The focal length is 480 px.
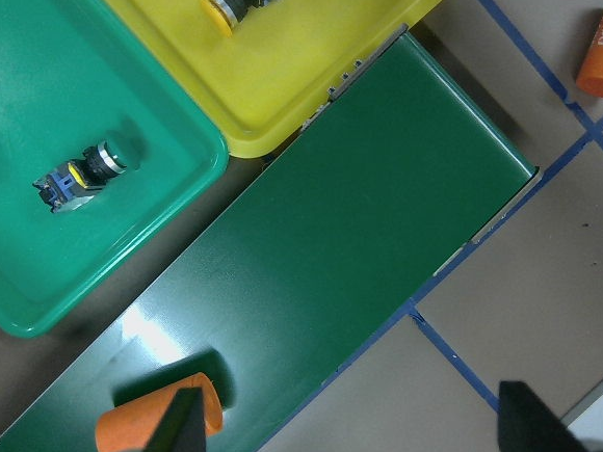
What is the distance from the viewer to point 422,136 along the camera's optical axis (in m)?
0.37

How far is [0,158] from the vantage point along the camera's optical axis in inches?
16.65

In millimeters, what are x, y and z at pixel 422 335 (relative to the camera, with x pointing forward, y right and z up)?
(455, 114, -103)

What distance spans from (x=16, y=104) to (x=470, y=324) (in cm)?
45.2

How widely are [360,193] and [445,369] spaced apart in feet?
0.68

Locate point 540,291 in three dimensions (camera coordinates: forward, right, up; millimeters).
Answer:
(455, 227, -62)

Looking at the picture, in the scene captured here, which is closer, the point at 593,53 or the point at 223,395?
the point at 223,395

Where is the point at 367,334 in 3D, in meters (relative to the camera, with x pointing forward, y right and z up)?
(0.378, 0.052, -0.084)

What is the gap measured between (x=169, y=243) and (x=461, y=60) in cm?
30.9

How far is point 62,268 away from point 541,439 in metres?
0.42

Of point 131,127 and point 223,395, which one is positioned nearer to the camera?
point 223,395

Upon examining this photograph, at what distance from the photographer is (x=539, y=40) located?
1.416 ft

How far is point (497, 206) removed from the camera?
371 millimetres

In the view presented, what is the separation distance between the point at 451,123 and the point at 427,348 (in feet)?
0.70

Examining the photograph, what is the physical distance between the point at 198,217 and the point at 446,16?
28.6cm

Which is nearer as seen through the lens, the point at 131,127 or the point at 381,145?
the point at 381,145

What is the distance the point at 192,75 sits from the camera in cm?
42.0

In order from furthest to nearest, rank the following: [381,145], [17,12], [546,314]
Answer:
1. [546,314]
2. [17,12]
3. [381,145]

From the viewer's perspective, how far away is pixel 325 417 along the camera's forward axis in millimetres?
459

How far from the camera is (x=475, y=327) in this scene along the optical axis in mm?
456

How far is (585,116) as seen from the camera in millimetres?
440

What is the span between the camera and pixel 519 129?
1.439ft

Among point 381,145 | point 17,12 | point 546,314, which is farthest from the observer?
point 546,314
